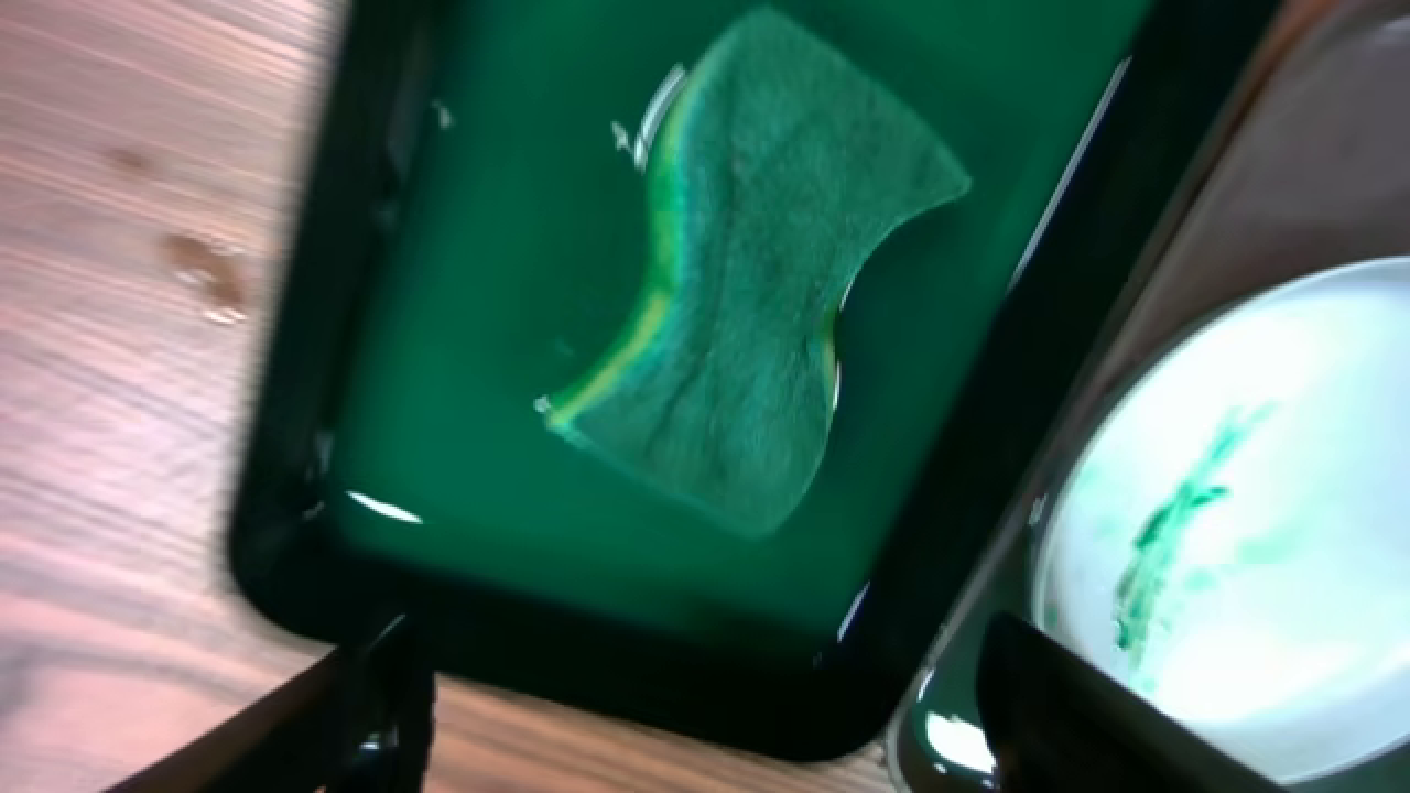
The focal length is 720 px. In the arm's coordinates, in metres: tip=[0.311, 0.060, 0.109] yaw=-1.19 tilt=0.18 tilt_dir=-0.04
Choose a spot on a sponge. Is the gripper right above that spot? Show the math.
Sponge: pixel (800, 164)
Where the gripper would land: (676, 425)
Offset right in the image: about 0.028 m
Offset up in the image: about 0.064 m
Image right, in the arm's axes = (cos(yaw), sin(yaw)) = (cos(-1.19), sin(-1.19)) = (0.372, -0.928)
Image up, in the arm's axes = (-sin(yaw), cos(yaw)) = (0.928, 0.372)
Move = offset right * image right + offset up * image up = 0.028 * (0.372, -0.928) + 0.064 * (0.928, 0.372) = (0.070, -0.002) m
Goal = tip + move = (0.311, 0.060) + (0.070, -0.002) = (0.381, 0.058) m
Length of the move = sqrt(0.070^2 + (-0.002)^2) = 0.070 m
Lined up (within 0.02 m)? 0.070 >= 0.02, so no
